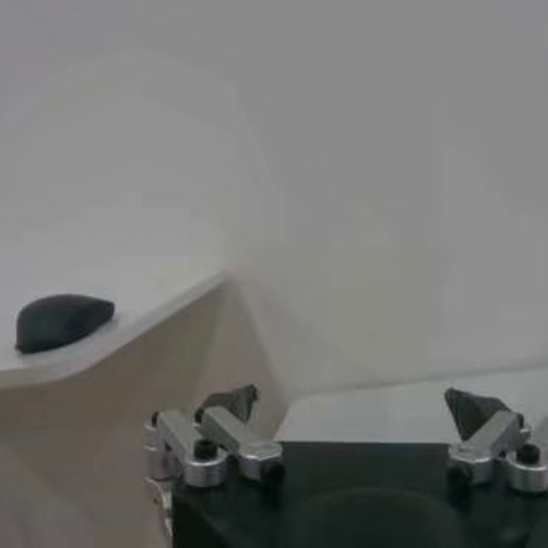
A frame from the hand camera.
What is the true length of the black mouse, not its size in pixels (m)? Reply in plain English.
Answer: It measures roughly 0.086 m.
